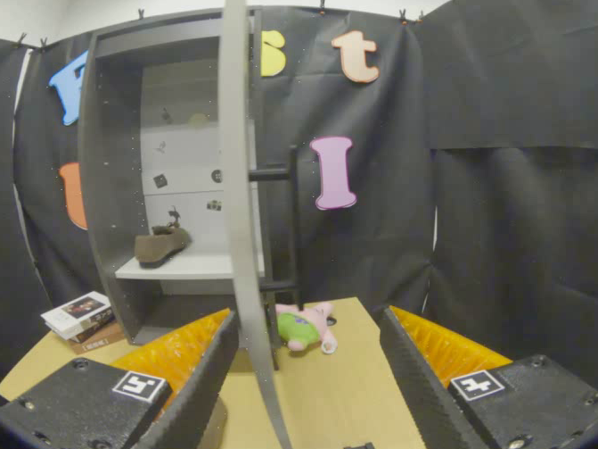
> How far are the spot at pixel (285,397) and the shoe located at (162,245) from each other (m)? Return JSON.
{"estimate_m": 0.490}
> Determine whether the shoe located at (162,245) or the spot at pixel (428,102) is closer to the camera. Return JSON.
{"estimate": "shoe located at (162,245)"}
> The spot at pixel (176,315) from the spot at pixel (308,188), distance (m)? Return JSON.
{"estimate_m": 0.678}
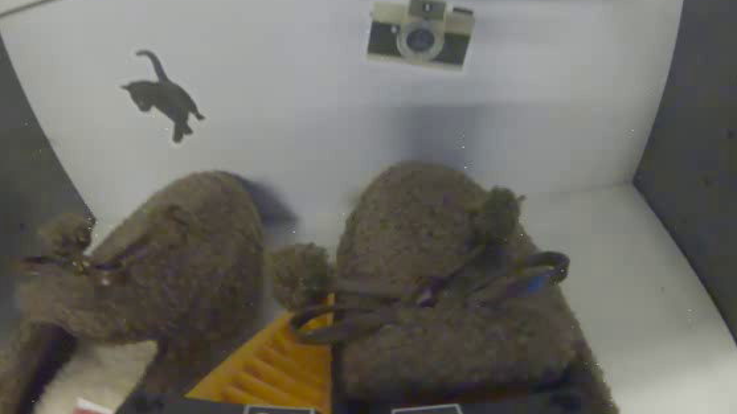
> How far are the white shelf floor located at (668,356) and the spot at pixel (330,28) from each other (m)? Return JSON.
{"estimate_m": 0.235}
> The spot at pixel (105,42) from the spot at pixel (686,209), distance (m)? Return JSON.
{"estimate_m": 0.310}
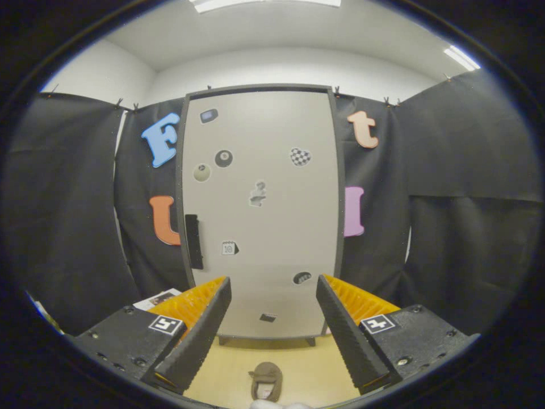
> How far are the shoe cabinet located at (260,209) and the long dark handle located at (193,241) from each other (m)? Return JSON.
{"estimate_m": 0.182}
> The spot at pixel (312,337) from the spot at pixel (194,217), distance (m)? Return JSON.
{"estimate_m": 0.543}
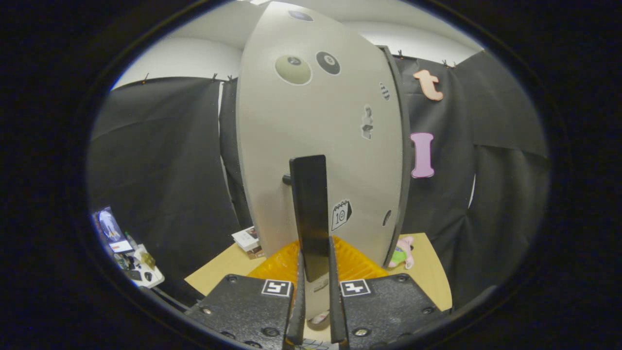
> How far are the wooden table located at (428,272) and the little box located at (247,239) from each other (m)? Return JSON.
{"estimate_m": 0.894}
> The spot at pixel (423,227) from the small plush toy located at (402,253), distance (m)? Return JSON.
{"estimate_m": 0.511}
